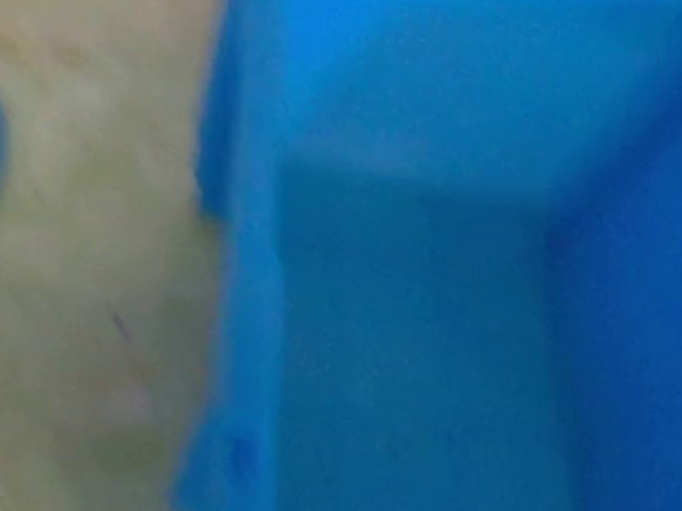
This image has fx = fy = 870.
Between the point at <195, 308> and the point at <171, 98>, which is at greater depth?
The point at <171, 98>
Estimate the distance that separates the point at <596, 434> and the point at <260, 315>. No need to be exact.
15 cm
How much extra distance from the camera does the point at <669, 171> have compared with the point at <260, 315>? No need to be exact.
10 cm
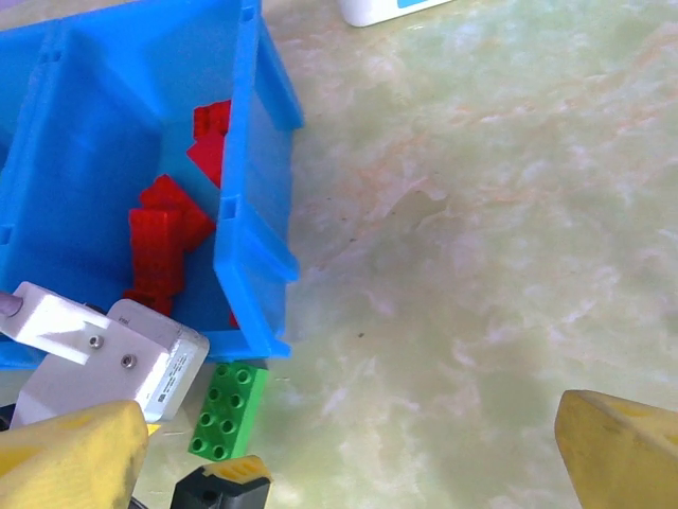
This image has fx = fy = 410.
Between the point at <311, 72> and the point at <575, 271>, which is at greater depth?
The point at <311, 72>
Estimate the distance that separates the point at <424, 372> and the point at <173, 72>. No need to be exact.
31 cm
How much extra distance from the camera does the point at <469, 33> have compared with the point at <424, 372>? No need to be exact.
8 cm
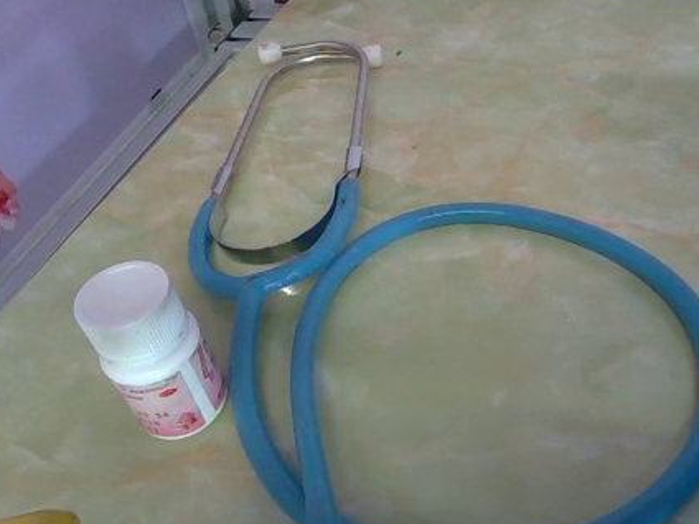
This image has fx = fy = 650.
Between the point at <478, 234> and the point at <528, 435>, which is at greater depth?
The point at <478, 234>
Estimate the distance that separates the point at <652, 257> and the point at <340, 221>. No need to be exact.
11 cm
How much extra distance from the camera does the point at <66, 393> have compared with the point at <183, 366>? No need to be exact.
4 cm
